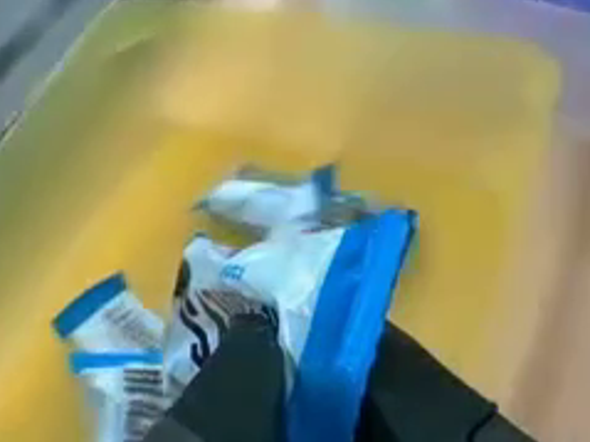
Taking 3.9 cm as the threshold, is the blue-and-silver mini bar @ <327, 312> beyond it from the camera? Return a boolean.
True

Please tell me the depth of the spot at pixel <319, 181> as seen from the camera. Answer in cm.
29.9

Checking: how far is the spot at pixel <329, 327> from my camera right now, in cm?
8.8

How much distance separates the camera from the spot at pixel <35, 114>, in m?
0.305

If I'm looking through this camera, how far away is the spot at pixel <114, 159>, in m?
0.355

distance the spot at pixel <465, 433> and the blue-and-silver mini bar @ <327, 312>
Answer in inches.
0.9

